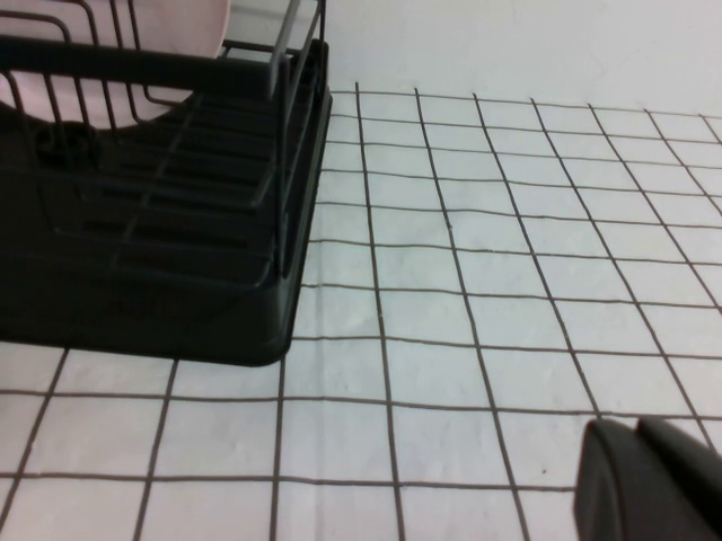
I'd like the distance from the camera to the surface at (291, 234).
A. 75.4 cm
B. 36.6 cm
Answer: B
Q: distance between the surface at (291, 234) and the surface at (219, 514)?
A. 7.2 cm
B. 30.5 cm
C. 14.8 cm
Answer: C
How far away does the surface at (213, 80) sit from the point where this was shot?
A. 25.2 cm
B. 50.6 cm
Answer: A
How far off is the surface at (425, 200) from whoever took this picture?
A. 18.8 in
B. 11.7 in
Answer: A
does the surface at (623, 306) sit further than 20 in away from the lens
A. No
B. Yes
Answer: A
